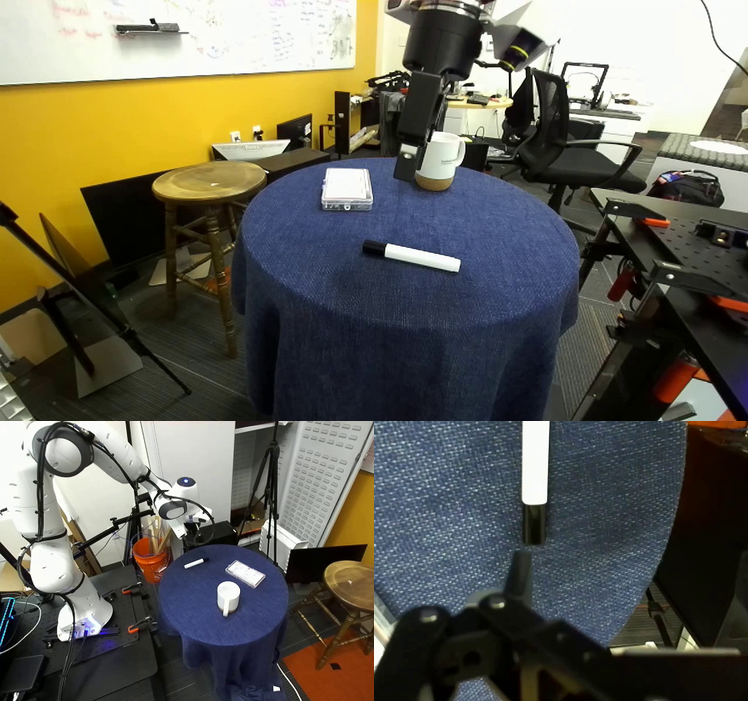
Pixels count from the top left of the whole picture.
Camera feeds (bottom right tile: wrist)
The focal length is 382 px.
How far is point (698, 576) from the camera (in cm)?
90.2
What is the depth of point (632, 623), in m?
1.289
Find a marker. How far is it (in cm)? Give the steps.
Pixel: (537, 423)
Edge pixels: (522, 443), (549, 443)
Apparent size = 549 - 522 = 27 px
Actual size ~ 1.9 cm
Depth = focal length * actual size / apparent size = 382 * 1.9 / 27 = 26.9 cm
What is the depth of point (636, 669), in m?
0.081
